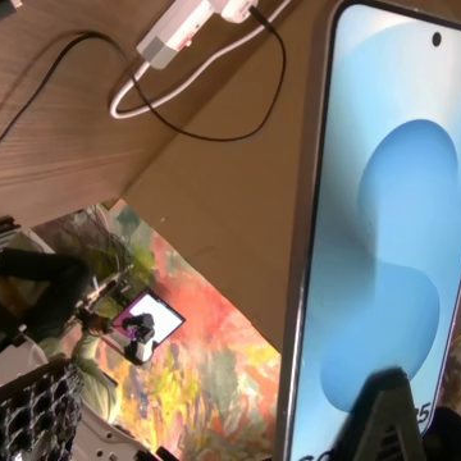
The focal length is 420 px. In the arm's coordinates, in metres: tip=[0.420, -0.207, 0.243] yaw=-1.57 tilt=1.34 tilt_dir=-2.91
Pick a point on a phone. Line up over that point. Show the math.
Phone: pixel (415, 77)
Going straight down, the gripper lands: left of the picture
Offset right in the picture ≈ 0.076 m
Offset up in the picture ≈ -0.025 m
Picture right, in the arm's axes = (cos(yaw), sin(yaw)) = (cos(-1.57), sin(-1.57)) = (0.001, -1.000)
Picture up, in the arm's axes = (-sin(yaw), cos(yaw)) = (1.000, 0.001)
Move = offset right · picture right + offset up · picture up = 0.076 · (0.001, -1.000) + (-0.025) · (1.000, 0.001) = (-0.025, -0.076) m
New position = tip + move = (0.420, -0.207) + (-0.025, -0.076) = (0.395, -0.283) m
Distance to move = √((-0.025)² + (-0.076)²) = 0.080 m
Lined up before the move (within 0.02 m)? 0.080 ≥ 0.02, so no
